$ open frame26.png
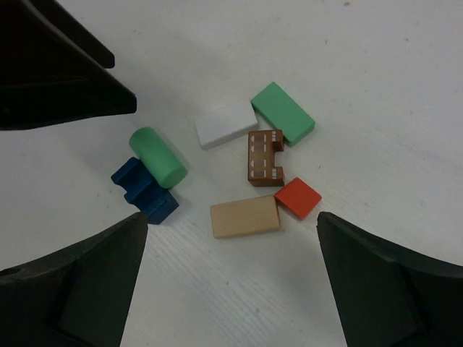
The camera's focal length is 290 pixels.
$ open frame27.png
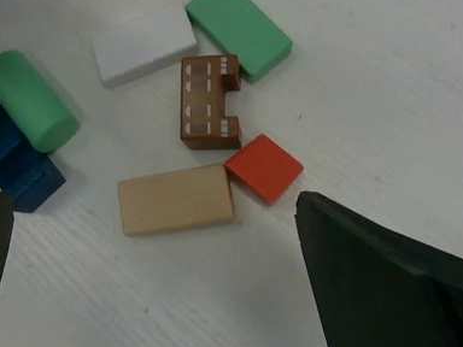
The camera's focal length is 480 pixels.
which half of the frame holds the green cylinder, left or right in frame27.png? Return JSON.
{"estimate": "left"}

